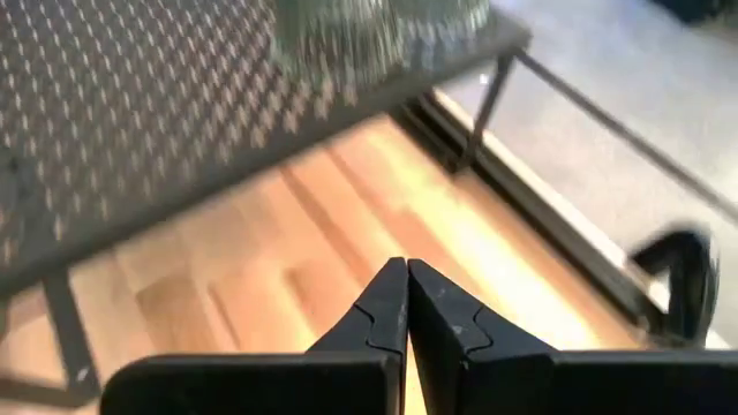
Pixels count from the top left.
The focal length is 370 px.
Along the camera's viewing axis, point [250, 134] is 0.160 metres out.
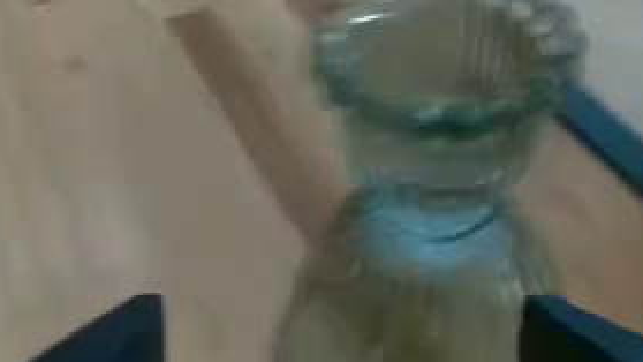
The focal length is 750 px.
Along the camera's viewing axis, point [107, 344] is 0.085 metres out.
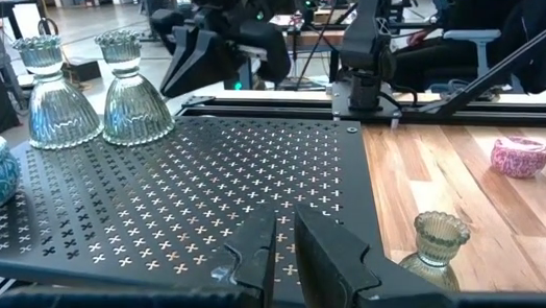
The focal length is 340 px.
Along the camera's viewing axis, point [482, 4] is 1.829 metres out.
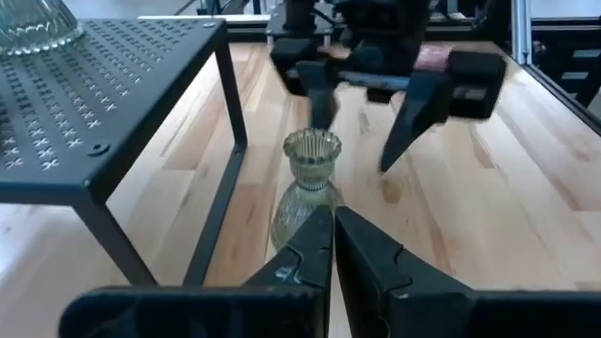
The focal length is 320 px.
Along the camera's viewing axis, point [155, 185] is 0.324 metres out.
